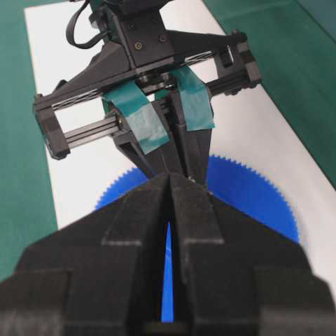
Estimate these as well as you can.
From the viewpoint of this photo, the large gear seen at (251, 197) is 32.8cm away.
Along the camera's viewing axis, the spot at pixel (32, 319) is 6.4cm out.
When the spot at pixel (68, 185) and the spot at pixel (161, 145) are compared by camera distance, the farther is the spot at pixel (68, 185).
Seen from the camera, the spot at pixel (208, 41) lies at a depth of 27.5cm.
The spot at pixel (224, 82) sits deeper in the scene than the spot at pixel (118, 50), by 4.1cm.
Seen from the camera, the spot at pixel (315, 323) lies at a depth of 6.5cm.
